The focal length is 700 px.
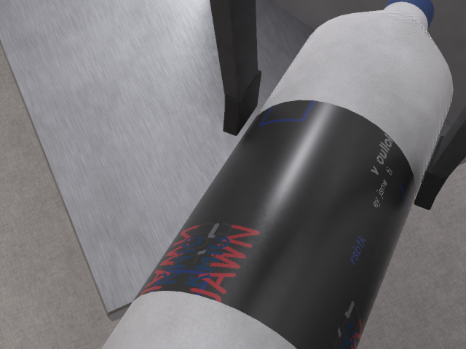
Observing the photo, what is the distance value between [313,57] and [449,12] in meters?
0.22

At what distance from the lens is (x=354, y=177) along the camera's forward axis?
289 mm

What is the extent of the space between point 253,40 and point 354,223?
98 mm

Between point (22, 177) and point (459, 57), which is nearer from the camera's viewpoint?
point (459, 57)

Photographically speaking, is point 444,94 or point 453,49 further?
point 453,49

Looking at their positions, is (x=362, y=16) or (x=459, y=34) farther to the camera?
(x=459, y=34)

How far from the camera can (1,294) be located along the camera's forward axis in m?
1.20

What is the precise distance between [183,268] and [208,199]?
42mm

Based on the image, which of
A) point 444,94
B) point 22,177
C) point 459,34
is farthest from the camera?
point 22,177

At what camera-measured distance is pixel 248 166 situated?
11.59 inches

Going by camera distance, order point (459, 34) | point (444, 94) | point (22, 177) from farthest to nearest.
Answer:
point (22, 177), point (459, 34), point (444, 94)

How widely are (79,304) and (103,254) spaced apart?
64.9 centimetres

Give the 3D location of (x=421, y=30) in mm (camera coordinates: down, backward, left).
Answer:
(-76, -370, -100)

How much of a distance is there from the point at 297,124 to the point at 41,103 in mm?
391

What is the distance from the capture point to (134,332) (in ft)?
0.80

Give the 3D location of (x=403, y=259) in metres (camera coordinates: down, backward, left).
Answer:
(0.148, -1.225, -0.299)

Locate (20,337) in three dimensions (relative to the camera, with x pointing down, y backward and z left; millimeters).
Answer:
(273, -1176, 358)

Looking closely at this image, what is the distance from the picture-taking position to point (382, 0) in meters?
0.56

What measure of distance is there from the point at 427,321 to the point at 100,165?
767 mm

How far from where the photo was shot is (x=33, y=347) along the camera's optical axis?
3.836 feet

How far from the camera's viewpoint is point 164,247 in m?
0.59

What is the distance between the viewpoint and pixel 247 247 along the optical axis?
0.846 feet

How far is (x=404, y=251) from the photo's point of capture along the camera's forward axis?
1.23 m
